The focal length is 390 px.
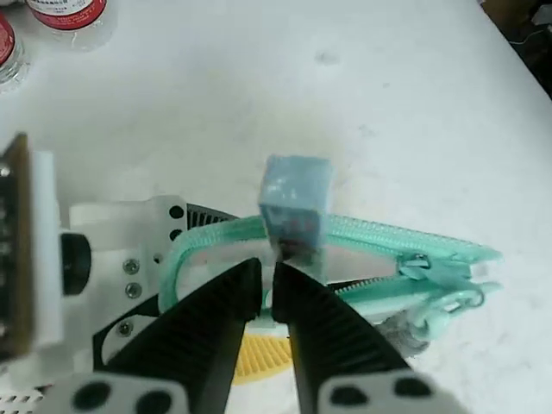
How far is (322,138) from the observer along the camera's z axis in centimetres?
37.8

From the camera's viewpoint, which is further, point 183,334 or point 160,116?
point 160,116

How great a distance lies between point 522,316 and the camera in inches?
13.88

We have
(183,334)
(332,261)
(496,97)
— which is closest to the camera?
(183,334)

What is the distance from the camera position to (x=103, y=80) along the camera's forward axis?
0.36 meters

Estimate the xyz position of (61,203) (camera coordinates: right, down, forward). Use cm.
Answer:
(-18.6, -0.3, 32.6)

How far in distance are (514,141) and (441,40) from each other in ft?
0.45

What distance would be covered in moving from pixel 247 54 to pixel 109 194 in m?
0.19

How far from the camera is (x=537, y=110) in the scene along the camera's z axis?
0.42 m

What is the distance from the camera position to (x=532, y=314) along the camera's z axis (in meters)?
0.35

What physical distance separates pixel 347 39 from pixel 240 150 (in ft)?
0.57

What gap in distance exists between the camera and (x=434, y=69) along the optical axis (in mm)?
418

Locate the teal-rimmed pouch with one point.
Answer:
[371, 234]

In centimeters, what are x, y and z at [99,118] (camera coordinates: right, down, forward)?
(-16.7, -8.0, 35.3)

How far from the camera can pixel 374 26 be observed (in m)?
0.43

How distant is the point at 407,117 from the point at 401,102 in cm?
1.8

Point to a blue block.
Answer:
(295, 194)

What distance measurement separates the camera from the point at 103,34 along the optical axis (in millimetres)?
367

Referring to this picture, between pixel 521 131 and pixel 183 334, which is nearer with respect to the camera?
pixel 183 334
